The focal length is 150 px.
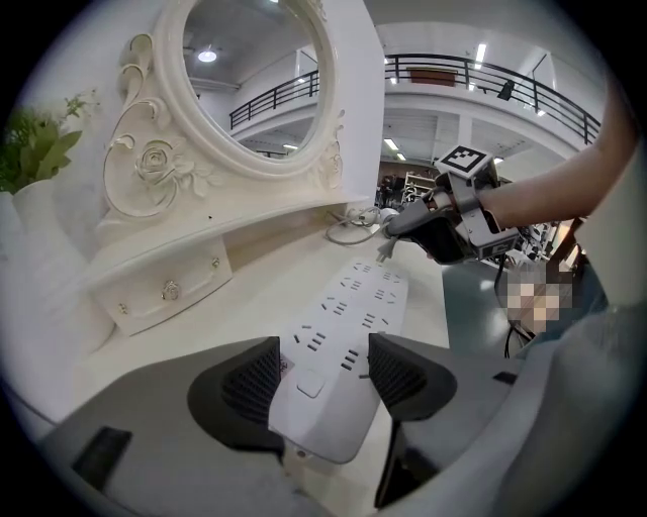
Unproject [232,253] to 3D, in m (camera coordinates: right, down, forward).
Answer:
(-0.186, -0.010, 0.275)

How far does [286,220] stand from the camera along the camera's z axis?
1.345 ft

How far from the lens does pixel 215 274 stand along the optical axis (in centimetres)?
18.0

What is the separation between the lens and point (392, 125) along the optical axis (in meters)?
3.020

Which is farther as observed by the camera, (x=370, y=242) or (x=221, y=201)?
(x=370, y=242)

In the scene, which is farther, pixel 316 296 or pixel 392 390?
pixel 316 296

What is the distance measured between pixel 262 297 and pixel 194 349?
0.098 metres

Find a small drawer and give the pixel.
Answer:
(167,294)

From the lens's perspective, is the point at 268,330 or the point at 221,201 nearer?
the point at 268,330

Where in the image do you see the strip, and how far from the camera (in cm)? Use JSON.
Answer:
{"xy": [348, 324], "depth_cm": 12.3}

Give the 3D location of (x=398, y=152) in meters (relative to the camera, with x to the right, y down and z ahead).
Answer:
(2.344, -3.400, 3.990)

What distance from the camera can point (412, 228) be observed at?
0.714ft

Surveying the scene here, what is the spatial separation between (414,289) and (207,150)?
0.415 m

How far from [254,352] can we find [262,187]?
0.345 meters

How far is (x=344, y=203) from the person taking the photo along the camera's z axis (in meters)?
0.465

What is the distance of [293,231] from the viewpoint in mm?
409

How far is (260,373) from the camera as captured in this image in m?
0.064

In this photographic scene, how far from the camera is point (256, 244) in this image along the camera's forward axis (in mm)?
321

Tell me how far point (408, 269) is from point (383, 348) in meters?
0.235
